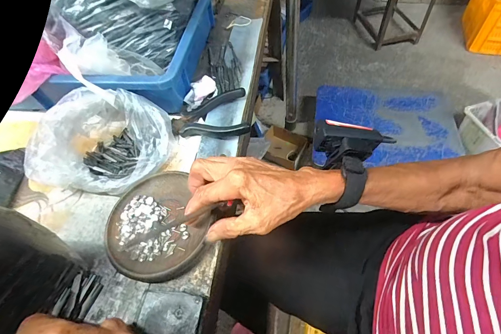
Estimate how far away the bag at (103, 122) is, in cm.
33.0
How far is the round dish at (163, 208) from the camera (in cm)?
30.0
